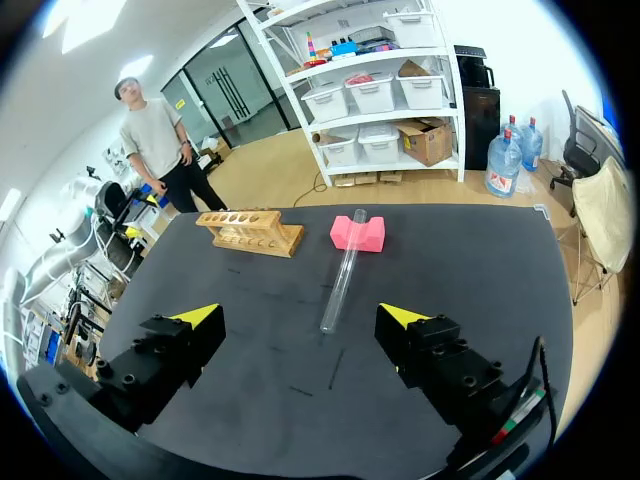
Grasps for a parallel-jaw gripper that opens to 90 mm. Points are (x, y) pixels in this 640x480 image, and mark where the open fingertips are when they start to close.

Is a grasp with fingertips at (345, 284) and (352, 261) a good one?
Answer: No

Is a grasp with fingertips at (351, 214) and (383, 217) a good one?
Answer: No

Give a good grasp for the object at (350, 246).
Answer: [[337, 270], [361, 274]]

